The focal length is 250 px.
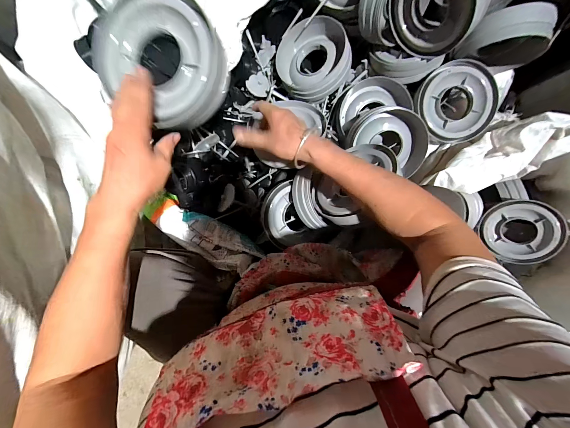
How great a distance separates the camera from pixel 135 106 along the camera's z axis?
0.903 ft

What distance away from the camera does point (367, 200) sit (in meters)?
0.331

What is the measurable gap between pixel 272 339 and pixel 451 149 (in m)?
0.607

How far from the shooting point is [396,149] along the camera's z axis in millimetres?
557

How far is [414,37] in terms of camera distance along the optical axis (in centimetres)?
49.6

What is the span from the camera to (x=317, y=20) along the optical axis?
551 mm

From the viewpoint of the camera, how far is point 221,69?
33.3cm

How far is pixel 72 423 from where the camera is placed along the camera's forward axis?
21.7cm

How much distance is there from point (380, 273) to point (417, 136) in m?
0.340

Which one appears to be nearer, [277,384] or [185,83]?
[277,384]

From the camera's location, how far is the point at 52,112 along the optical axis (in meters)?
0.456

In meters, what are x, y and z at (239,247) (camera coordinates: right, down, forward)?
(-0.102, 0.074, 0.555)

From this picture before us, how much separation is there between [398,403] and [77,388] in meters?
0.287

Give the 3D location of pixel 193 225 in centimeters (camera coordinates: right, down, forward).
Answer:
(-18.9, 2.4, 51.7)

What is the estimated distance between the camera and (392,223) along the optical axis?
32.0cm

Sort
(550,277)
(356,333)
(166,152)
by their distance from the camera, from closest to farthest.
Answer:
(356,333), (166,152), (550,277)

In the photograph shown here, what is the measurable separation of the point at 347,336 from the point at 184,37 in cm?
37.9

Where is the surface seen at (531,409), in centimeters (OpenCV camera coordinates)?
(13.1, 10.4, 13.3)

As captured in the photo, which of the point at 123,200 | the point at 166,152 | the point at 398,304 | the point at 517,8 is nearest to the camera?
the point at 123,200

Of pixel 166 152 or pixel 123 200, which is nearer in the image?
pixel 123 200

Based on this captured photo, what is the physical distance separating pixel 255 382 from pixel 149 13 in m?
0.423

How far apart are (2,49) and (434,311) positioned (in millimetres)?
966

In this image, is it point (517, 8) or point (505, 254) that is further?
point (505, 254)
